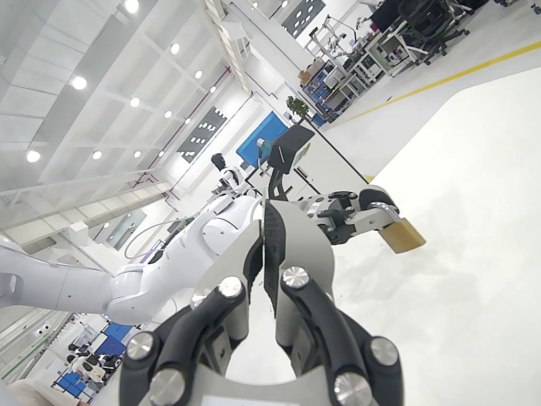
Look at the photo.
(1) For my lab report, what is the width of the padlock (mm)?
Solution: About 36 mm.
